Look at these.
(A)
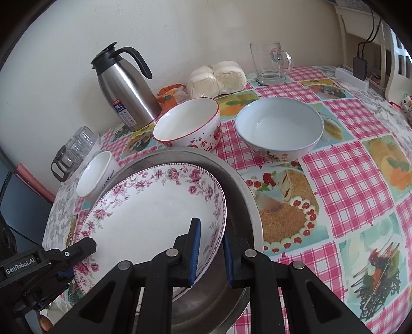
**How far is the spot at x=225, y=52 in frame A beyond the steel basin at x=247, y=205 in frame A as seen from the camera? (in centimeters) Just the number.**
26.6

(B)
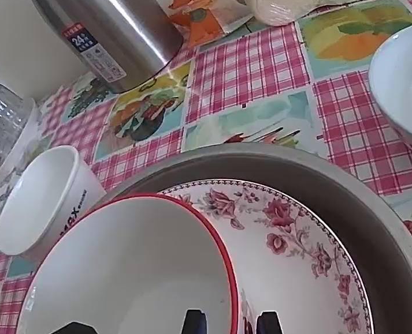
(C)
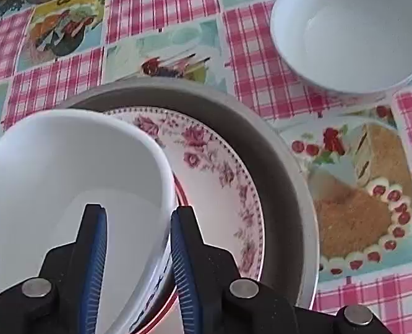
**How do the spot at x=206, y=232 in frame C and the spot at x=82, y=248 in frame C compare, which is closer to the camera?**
spot at x=82, y=248 in frame C

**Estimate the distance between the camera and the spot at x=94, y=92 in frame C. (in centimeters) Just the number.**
26.0

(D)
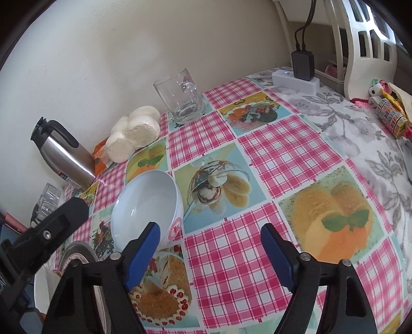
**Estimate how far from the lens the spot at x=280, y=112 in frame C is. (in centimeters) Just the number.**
28.4

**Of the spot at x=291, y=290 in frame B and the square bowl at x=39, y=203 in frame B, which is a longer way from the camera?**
square bowl at x=39, y=203 in frame B

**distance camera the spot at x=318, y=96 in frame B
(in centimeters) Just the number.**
27.7

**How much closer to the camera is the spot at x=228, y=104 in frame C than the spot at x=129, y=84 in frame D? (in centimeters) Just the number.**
13.9

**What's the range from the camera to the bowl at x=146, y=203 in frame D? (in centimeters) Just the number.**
21.5

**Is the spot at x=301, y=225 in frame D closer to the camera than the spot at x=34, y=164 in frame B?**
yes

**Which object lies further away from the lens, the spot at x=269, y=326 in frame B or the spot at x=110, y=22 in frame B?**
spot at x=110, y=22 in frame B

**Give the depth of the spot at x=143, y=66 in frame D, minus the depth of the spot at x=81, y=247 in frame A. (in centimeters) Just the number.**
22.6

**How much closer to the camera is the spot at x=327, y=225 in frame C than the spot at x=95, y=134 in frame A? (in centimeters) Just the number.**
29.3

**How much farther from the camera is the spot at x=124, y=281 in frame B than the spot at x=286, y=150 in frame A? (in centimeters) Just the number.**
3.2

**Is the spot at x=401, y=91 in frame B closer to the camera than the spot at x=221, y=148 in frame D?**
yes

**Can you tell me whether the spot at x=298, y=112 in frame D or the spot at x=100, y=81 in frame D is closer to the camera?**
spot at x=298, y=112 in frame D

